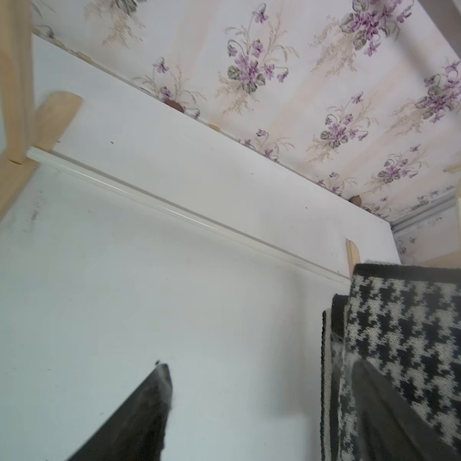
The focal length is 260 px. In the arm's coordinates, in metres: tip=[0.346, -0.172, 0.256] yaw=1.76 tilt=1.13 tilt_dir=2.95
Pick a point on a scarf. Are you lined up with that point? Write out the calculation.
Scarf: pixel (421, 328)
Spot straight below the gripper: (118, 384)
Error right in the image ≈ 0.198 m
Error up in the image ≈ 0.039 m
Image right, in the arm's axes = (cos(yaw), sin(yaw)) = (cos(1.76), sin(1.76)) = (-0.188, 0.982)
Image up, in the arm's axes = (-sin(yaw), cos(yaw)) = (-0.982, -0.188)
Move = error right × image right + error up × image up = 0.198 × (-0.188, 0.982) + 0.039 × (-0.982, -0.188) = (-0.076, 0.187) m
New position = tip + move = (0.346, -0.172) + (-0.076, 0.187) = (0.270, 0.015) m
Length of the move = √((-0.076)² + 0.187²) = 0.202 m
Lined up (within 0.02 m)? 0.202 ≥ 0.02, so no
